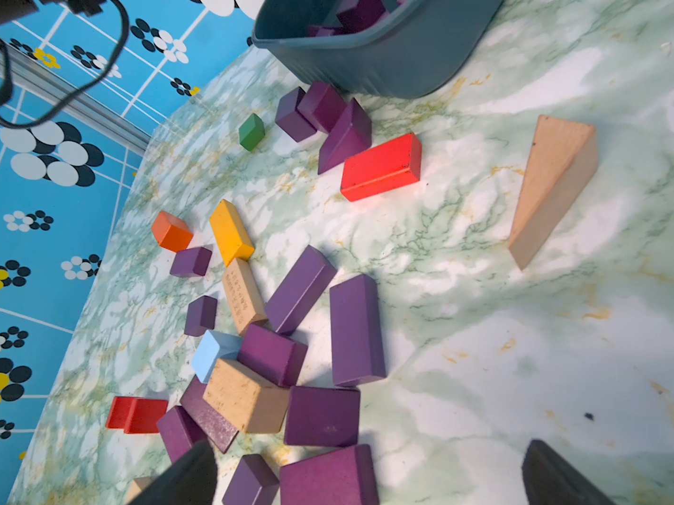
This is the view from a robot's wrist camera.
If the red block located at x=385, y=168 and the purple cube located at x=253, y=488 traded places in a tray, with the purple cube located at x=253, y=488 moving to where the red block located at x=385, y=168 is, which way in the image would the purple cube located at x=253, y=488 move, right or left? Answer: right
Which side edge of the image is the red block located at x=385, y=168 not nearer to than the purple cube located at x=253, y=488, right or left? Answer: left
